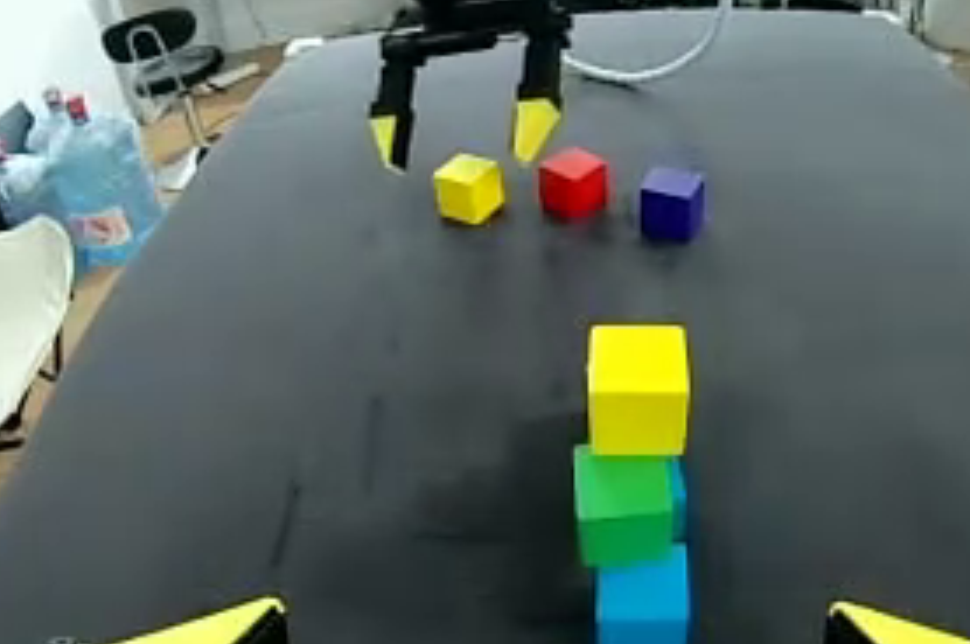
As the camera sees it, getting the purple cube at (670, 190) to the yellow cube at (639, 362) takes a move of 40mm left, 93mm down and 179mm back.
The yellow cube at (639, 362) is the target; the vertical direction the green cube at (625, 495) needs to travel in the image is up.
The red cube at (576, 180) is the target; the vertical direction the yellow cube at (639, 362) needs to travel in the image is up.
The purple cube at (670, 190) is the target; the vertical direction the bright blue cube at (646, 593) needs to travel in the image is up.
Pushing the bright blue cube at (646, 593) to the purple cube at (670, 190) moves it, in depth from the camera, farther
